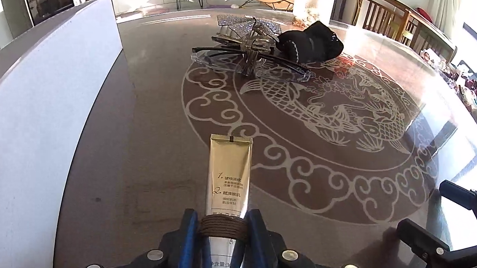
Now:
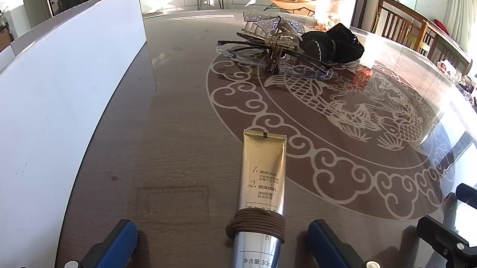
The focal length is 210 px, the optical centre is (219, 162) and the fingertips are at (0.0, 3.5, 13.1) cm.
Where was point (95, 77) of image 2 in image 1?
[73, 95]
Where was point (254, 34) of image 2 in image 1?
[229, 37]
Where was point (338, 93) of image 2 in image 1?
[316, 95]
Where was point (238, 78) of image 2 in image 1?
[213, 86]
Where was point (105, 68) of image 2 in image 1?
[82, 84]
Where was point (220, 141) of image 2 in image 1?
[196, 156]
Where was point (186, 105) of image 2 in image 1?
[163, 119]
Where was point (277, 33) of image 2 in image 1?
[252, 36]
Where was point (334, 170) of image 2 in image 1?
[310, 178]
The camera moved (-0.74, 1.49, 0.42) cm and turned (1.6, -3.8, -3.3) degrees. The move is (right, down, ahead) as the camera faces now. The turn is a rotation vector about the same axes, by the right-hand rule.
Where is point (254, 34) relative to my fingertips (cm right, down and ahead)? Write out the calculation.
In image 1: (229, 37)
Lens distortion: too large to triangulate
Depth ≈ 22.5 cm
Right of the camera ≈ 4.4 cm
Down from the camera ≈ -16.1 cm
From the fingertips = (right, down, depth) − fingertips = (4.4, -16.1, 22.5) − (0.0, 3.5, 13.1) = (4.4, -19.6, 9.4) cm
Between the fingers? no
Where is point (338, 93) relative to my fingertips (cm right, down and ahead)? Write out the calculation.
In image 1: (316, 95)
Lens distortion: too large to triangulate
Depth ≈ 19.8 cm
Right of the camera ≈ 13.3 cm
Down from the camera ≈ -7.7 cm
From the fingertips = (right, down, depth) − fingertips = (13.3, -7.7, 19.8) − (0.0, 3.5, 13.1) = (13.3, -11.2, 6.7) cm
Between the fingers? no
